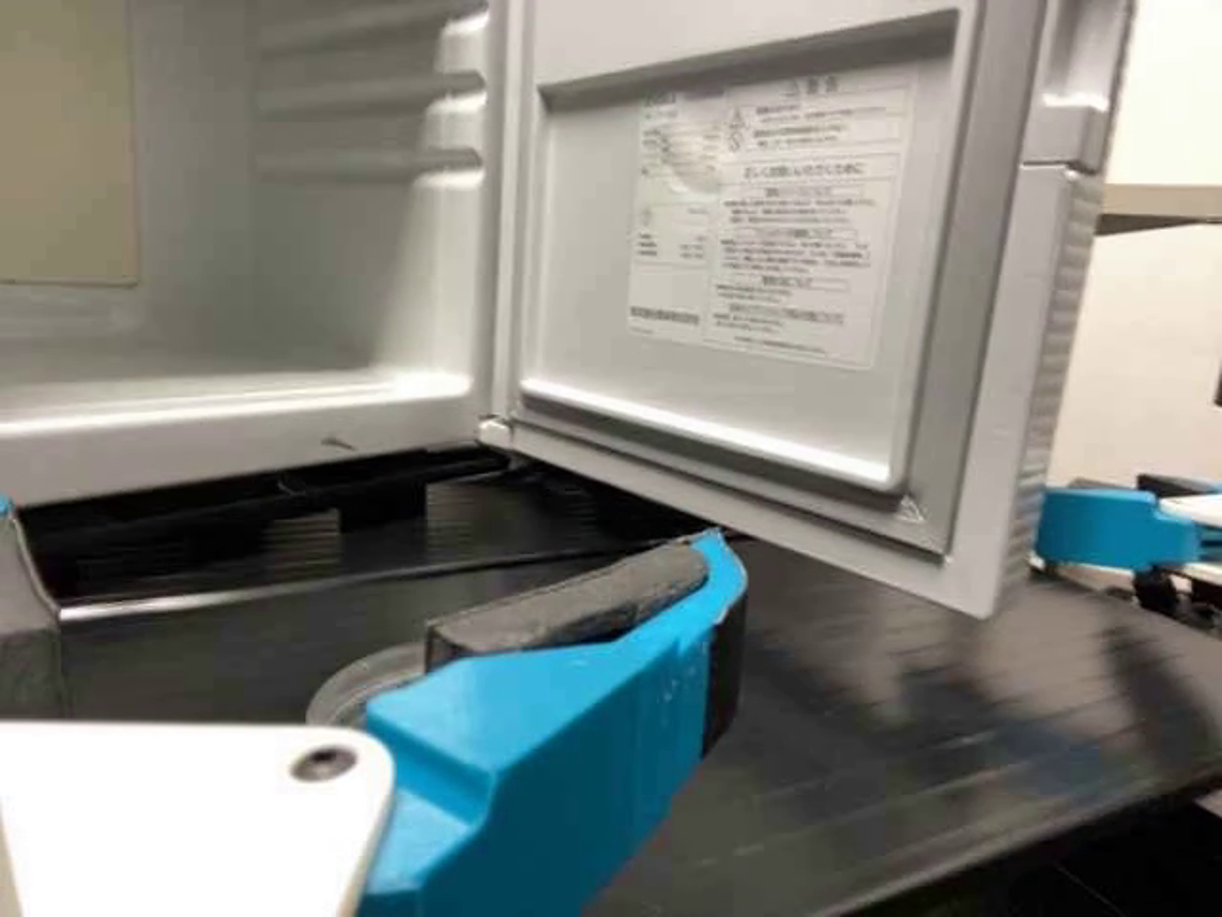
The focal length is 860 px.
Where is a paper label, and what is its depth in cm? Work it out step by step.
Location: (770, 180)
Edge pixels: (746, 351), (779, 81)
Size in pixels = √((779 − 746)² + (351 − 81)²) = 272 px
Actual size ≈ 11.5 cm
Distance from the camera = focal length × actual size / size in pixels = 860 × 11.5 / 272 = 36.4 cm
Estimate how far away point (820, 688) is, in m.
0.345
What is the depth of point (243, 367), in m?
0.598
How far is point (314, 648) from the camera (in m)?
0.347
